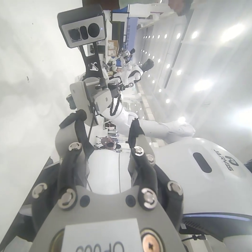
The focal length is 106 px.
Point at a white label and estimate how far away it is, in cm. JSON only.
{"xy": [102, 236], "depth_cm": 4.5}
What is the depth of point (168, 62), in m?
5.522
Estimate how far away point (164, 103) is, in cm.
564.8
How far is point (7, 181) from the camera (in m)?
0.200
